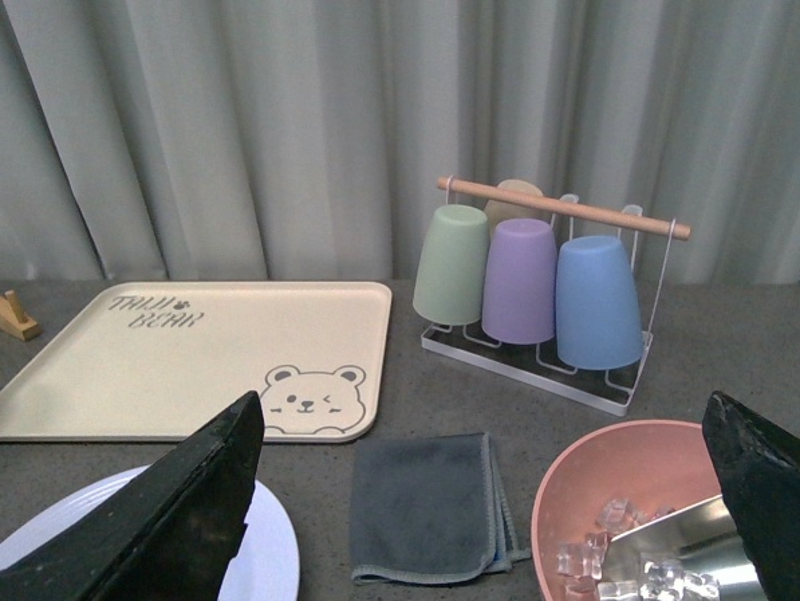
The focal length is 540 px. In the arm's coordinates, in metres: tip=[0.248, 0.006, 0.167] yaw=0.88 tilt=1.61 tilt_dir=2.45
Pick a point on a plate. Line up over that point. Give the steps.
Plate: at (263, 573)
Where the gripper would land: below the image
Error right in the image ≈ -0.128 m
Error up in the image ≈ 0.149 m
Image right, in the arm's axes = (cos(yaw), sin(yaw)) = (cos(0.88), sin(0.88)) = (0.637, 0.771)
Image up, in the arm's axes = (-sin(yaw), cos(yaw)) = (-0.771, 0.637)
Move = error right · image right + error up · image up = -0.128 · (0.637, 0.771) + 0.149 · (-0.771, 0.637) = (-0.196, -0.004) m
Target = tip + move = (0.248, 0.006) + (-0.196, -0.004) = (0.052, 0.002) m
Length of the move = √((-0.196)² + (-0.004)²) = 0.196 m
Lined up before moving (within 0.02 m)? 0.196 ≥ 0.02, so no
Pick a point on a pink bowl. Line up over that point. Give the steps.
Pink bowl: at (653, 463)
Where the gripper would land: below the image
Error right in the image ≈ 0.145 m
Error up in the image ≈ 0.198 m
Image right, in the arm's axes = (cos(yaw), sin(yaw)) = (cos(0.88), sin(0.88)) = (0.637, 0.771)
Image up, in the arm's axes = (-sin(yaw), cos(yaw)) = (-0.771, 0.637)
Move = error right · image right + error up · image up = 0.145 · (0.637, 0.771) + 0.198 · (-0.771, 0.637) = (-0.060, 0.238) m
Target = tip + move = (0.248, 0.006) + (-0.060, 0.238) = (0.188, 0.244) m
Length of the move = √((-0.060)² + 0.238²) = 0.245 m
Lined up before moving (within 0.02 m)? 0.245 ≥ 0.02, so no
